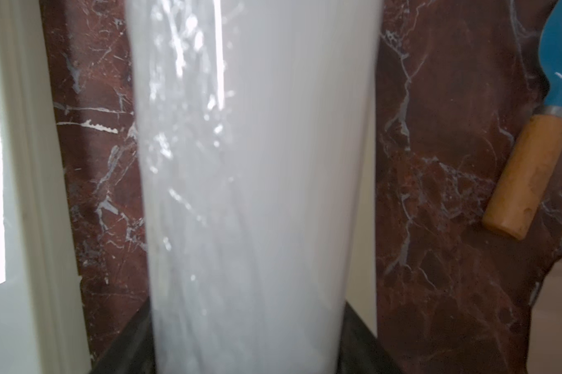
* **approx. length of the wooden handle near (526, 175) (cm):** 8
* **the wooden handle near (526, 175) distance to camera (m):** 0.18
